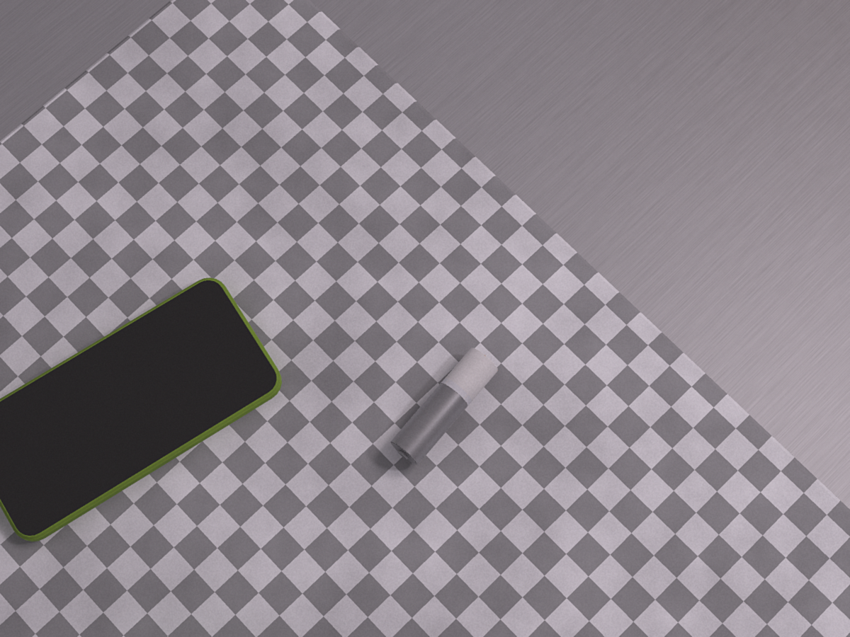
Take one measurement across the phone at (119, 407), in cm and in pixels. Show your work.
True size: about 7.5 cm
Endpoints: (84, 349), (157, 468)
Size in the image = sqrt((157 - 84)^2 + (468 - 349)^2) = 140 px
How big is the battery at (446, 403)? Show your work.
True size: about 6.7 cm
Endpoints: (401, 456), (486, 357)
Size in the image = sqrt((486 - 401)^2 + (456 - 357)^2) = 130 px
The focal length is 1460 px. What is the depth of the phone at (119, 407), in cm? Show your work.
Depth = focal length * true size / size in the image = 1460 * 7.5 / 140 = 78.2 cm
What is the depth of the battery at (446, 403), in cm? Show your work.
Depth = focal length * true size / size in the image = 1460 * 6.7 / 130 = 75.2 cm
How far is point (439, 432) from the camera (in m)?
0.740
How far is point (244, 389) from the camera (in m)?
0.754
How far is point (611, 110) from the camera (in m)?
1.692
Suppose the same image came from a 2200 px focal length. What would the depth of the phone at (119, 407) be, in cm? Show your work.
Depth = focal length * true size / size in the image = 2200 * 7.5 / 140 = 117.9 cm
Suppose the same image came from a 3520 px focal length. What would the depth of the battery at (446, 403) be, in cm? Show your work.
Depth = focal length * true size / size in the image = 3520 * 6.7 / 130 = 181.4 cm
